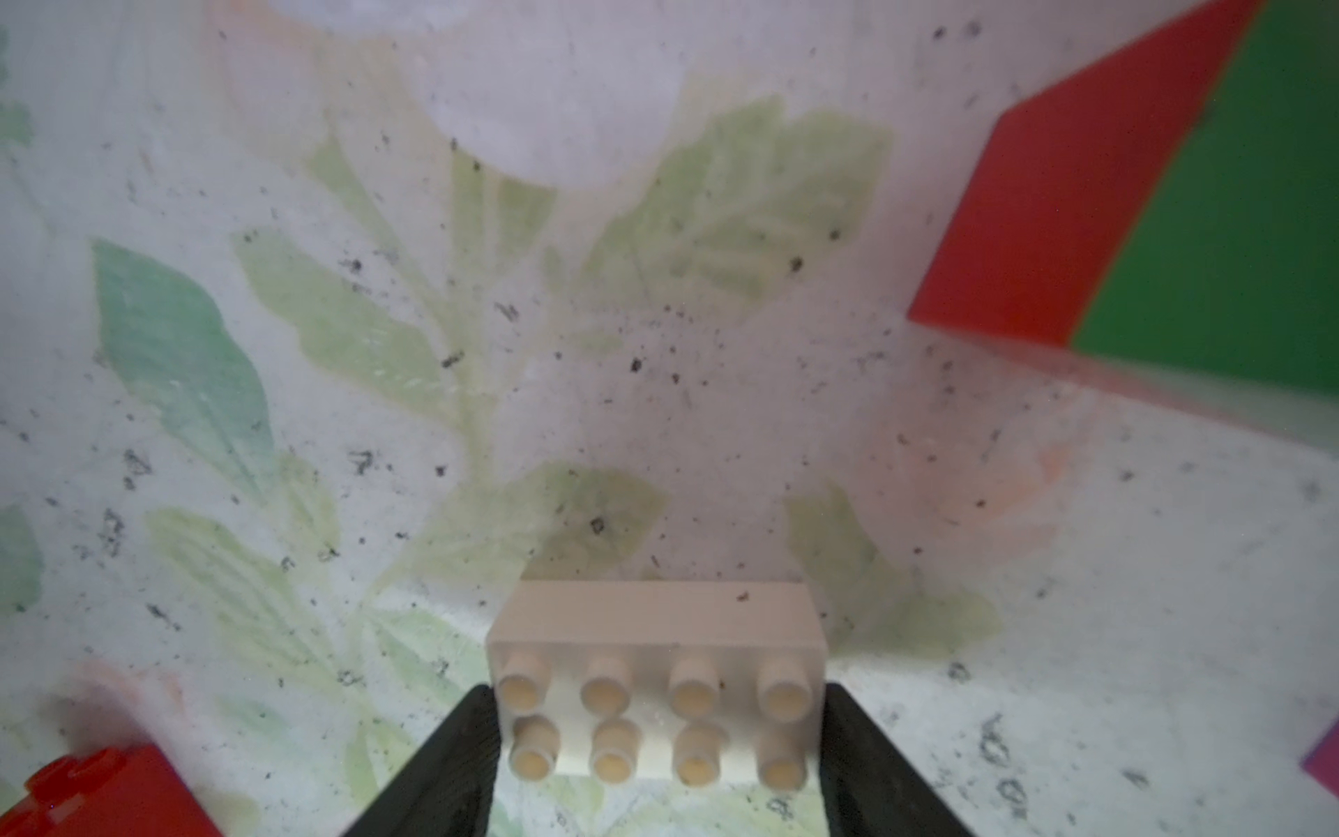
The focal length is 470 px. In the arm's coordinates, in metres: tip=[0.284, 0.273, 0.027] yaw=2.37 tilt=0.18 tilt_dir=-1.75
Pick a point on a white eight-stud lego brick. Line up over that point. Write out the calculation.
White eight-stud lego brick: pixel (657, 695)
Spot straight below the gripper: (660, 704)
Gap right in the image ≈ 0.000 m
Gap up in the image ≈ 0.007 m
Image right, in the arm's axes = (cos(yaw), sin(yaw)) = (cos(2.37), sin(2.37)) = (-0.717, 0.697)
Image up, in the arm's axes = (-sin(yaw), cos(yaw)) = (-0.697, -0.717)
Move = gap right · image right + gap up · image up = 0.000 · (-0.717, 0.697) + 0.007 · (-0.697, -0.717) = (-0.005, -0.005) m
New position = tip + move = (0.284, 0.273) + (-0.005, -0.005) = (0.279, 0.268) m
Length of the move = √((-0.005)² + (-0.005)²) = 0.007 m
Lined up to begin with (within 0.02 m)? 0.007 < 0.02, so yes
